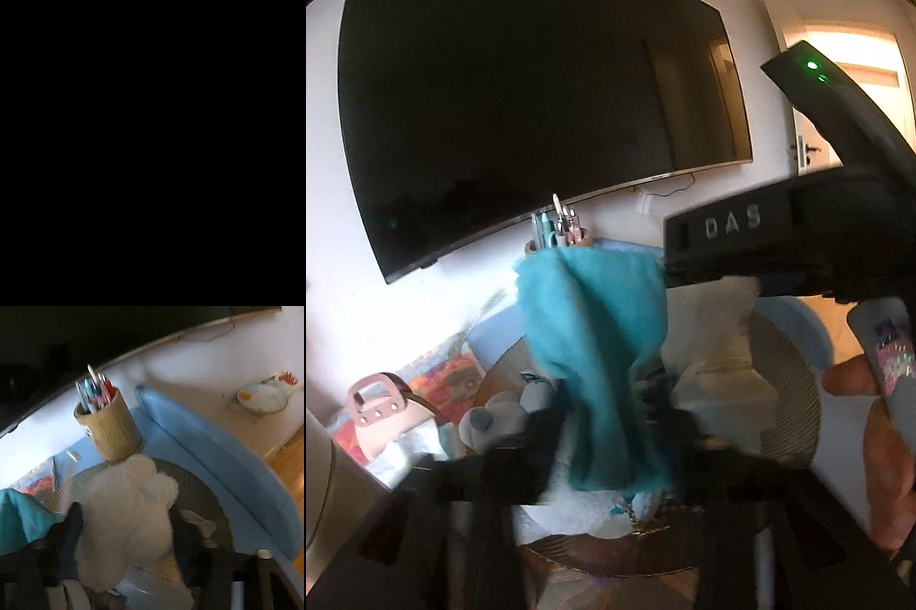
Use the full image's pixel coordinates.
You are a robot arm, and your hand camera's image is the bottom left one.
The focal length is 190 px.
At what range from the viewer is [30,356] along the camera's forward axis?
24.9cm

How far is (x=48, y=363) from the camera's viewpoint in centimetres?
27.2

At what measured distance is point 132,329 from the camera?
0.306m

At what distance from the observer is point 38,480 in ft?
1.318

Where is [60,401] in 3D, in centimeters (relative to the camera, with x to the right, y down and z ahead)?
(-21.6, -13.7, 41.2)

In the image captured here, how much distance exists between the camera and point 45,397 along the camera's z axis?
0.996ft

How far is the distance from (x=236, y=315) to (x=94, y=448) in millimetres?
527

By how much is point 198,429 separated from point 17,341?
332 mm

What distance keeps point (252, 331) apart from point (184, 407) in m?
0.595

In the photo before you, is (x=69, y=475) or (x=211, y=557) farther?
(x=69, y=475)

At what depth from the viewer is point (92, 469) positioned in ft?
0.906

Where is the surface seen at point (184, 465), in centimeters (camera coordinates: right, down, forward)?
(5.7, 1.3, 33.8)

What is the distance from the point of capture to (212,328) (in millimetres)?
493

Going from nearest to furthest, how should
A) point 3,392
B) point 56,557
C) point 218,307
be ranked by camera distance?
point 56,557, point 3,392, point 218,307

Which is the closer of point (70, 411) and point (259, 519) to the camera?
point (259, 519)

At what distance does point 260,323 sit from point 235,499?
2.472ft

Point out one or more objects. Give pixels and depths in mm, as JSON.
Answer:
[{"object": "bamboo pen holder", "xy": [110, 427], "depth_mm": 327}, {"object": "white plush toy", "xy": [129, 517], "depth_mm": 98}, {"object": "blue table", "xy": [228, 452], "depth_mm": 229}, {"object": "pouch", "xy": [16, 517], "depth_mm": 123}, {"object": "round dark woven tray", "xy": [196, 494], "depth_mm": 205}]

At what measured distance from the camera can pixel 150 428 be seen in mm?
443
